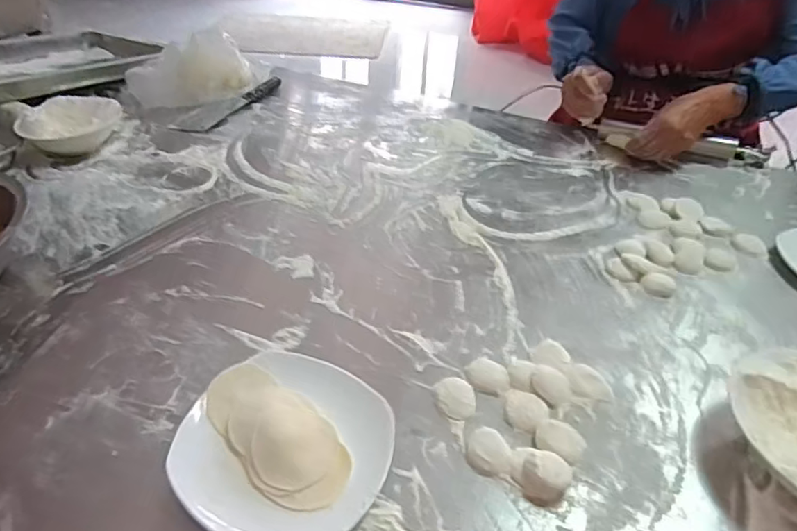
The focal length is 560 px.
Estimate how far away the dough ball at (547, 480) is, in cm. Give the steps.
Opposite edges: (513, 476), (573, 476)
Real span ≈ 5.0 cm
Apparent span = 573 - 513 = 60 px
Distance from the camera = focal length × real span / apparent span = 560 × 5.0 / 60 = 46.7 cm
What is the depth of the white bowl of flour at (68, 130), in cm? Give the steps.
Opposite edges: (12, 124), (119, 124)
Real span ≈ 18.6 cm
Apparent span = 119 - 12 = 107 px
Distance from the camera = focal length × real span / apparent span = 560 × 18.6 / 107 = 97.3 cm
